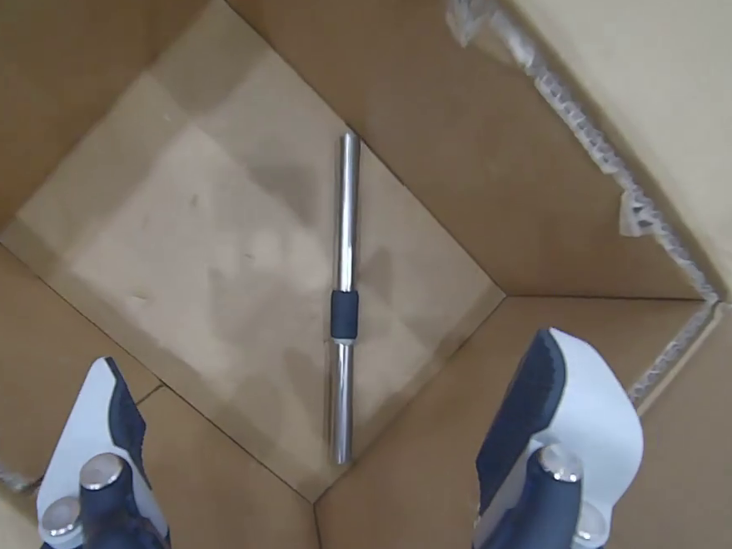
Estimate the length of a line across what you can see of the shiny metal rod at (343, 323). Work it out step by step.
Actual size ≈ 22.5 cm
Edges: (342, 464), (346, 133)
Size in pixels = √((346 − 342)² + (464 − 133)²) = 331 px
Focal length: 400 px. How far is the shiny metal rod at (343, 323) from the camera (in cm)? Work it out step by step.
Distance = focal length × actual size ÷ size in pixels = 400 × 22.5 ÷ 331 = 27.2 cm
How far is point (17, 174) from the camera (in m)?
0.225
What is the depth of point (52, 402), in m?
0.180
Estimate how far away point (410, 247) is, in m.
0.286
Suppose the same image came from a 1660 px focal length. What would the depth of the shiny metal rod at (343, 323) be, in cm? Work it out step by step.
Distance = focal length × actual size ÷ size in pixels = 1660 × 22.5 ÷ 331 = 112.8 cm
